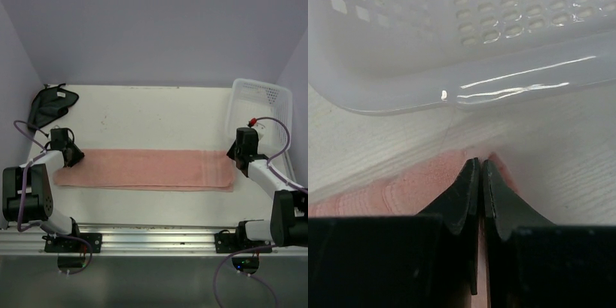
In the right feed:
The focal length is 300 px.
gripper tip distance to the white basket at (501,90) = 2.2 in
